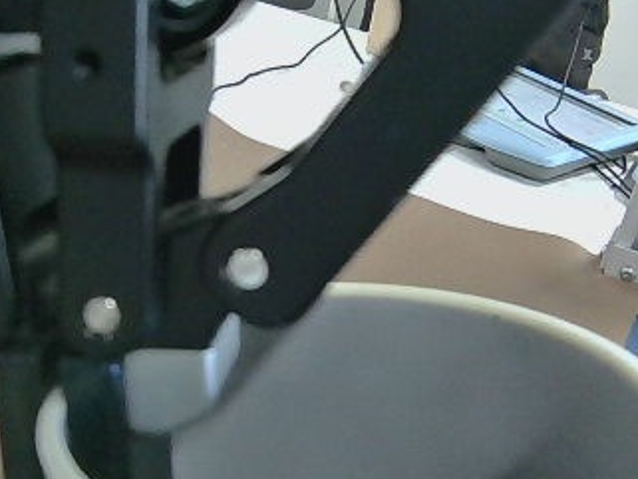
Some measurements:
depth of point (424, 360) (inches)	7
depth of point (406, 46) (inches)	4
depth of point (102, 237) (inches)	4
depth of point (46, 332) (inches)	5
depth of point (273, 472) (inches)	7
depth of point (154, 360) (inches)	5
